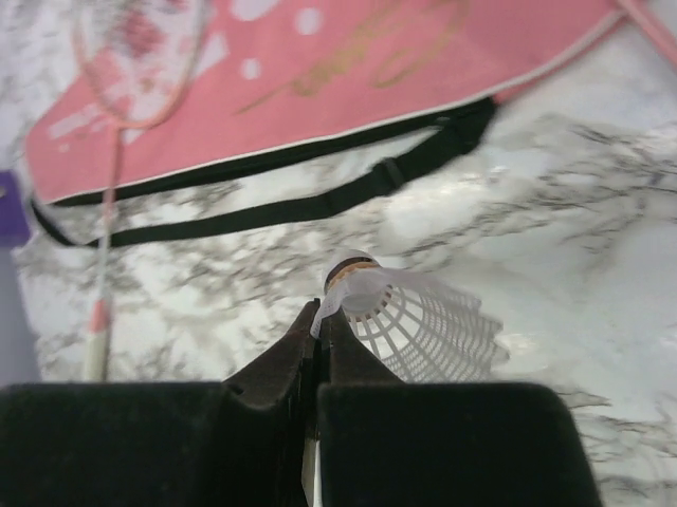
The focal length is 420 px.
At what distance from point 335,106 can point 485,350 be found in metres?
0.189

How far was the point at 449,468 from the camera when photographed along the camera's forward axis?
0.030 meters

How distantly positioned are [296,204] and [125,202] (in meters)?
0.250

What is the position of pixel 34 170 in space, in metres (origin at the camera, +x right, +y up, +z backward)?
(-0.403, 0.112, -0.539)

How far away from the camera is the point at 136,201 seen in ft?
1.490

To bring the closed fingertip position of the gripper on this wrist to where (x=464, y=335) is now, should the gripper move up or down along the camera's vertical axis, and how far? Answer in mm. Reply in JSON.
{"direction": "down", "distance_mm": 31}

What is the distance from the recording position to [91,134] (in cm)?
46.4

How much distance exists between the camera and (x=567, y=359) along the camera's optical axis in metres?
0.240

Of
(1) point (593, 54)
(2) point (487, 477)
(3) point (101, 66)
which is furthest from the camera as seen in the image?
(3) point (101, 66)

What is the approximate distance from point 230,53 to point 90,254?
1.142ft

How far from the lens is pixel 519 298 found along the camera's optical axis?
250 millimetres

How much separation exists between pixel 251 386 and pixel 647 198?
22.3 centimetres

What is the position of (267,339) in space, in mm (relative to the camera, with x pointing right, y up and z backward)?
(-67, -76, -376)

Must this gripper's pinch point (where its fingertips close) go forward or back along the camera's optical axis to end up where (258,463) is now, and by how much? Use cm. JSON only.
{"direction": "back", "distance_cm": 9.7}

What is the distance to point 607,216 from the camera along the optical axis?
21.8cm

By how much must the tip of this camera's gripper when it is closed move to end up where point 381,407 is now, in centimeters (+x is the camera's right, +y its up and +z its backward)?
(0.9, 0.8, 11.6)

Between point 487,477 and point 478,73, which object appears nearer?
point 487,477

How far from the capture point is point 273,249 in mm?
354

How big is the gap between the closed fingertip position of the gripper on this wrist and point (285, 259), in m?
0.204

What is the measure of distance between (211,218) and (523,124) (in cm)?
27.8

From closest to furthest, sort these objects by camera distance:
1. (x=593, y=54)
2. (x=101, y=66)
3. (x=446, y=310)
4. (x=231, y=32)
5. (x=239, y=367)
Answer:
(x=593, y=54)
(x=446, y=310)
(x=231, y=32)
(x=239, y=367)
(x=101, y=66)

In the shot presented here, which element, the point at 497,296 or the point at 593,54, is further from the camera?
the point at 497,296

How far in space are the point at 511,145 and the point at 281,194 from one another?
0.179m

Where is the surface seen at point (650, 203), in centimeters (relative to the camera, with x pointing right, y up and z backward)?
(15.6, 2.7, -20.7)

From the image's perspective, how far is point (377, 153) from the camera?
0.286m

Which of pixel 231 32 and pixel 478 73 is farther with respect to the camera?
pixel 231 32

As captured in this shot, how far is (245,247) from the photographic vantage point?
0.372m
